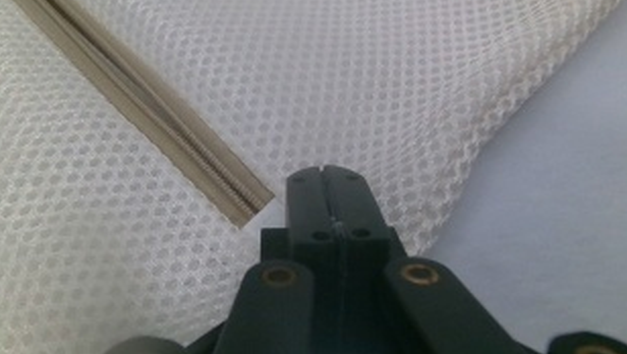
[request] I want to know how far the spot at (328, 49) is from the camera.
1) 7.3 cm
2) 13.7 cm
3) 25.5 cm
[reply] 2
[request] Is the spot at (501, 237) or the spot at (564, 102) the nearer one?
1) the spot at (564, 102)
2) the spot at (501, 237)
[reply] 2
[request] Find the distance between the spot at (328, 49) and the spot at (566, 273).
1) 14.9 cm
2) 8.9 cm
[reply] 2
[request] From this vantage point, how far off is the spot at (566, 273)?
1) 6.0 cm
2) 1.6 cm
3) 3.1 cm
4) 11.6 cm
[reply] 4
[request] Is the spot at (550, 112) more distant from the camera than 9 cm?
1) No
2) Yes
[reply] 2
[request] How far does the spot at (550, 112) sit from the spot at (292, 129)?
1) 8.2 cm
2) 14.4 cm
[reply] 1
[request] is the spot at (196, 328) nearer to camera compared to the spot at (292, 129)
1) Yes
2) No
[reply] 1
